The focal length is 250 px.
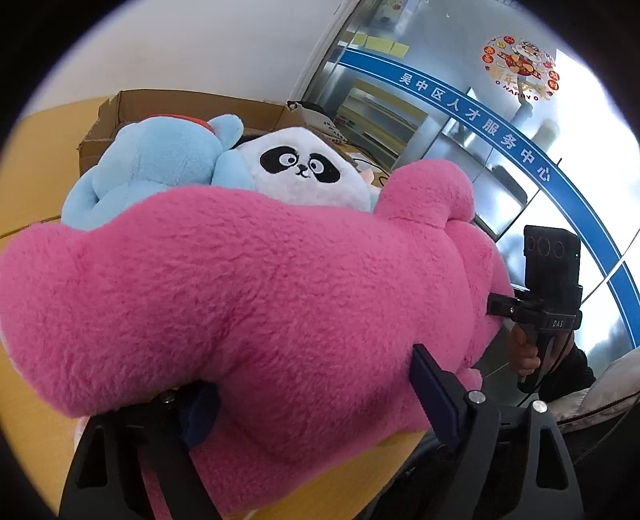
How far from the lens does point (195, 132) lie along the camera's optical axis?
157 mm

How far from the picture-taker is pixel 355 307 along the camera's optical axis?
10.4 cm

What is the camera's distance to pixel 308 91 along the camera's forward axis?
0.934m

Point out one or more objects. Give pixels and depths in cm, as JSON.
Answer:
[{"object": "white panda plush", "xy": [308, 176], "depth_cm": 20.5}, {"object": "pale blue plush", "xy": [156, 164], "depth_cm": 13.7}, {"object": "open cardboard box", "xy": [192, 108], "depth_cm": 40.5}, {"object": "pink plush toy", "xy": [280, 304], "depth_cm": 8.9}]

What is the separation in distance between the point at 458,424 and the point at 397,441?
16.7 centimetres

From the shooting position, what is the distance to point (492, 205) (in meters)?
0.631

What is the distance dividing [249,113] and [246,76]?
1.604 ft

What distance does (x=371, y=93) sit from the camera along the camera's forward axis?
0.807 m

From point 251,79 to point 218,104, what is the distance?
0.537 meters

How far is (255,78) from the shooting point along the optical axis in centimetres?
76.3

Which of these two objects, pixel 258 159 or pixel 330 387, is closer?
pixel 330 387

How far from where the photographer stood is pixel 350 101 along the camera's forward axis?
89.0cm

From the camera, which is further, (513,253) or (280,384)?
(513,253)

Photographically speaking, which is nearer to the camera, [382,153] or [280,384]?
[280,384]

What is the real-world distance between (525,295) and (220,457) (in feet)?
1.011

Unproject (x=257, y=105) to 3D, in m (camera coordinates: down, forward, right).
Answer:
(-0.434, 0.496, -0.166)

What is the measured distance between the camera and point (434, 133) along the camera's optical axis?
69.6cm

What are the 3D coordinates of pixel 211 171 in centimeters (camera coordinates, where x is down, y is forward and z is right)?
(-8.6, 17.3, -9.1)
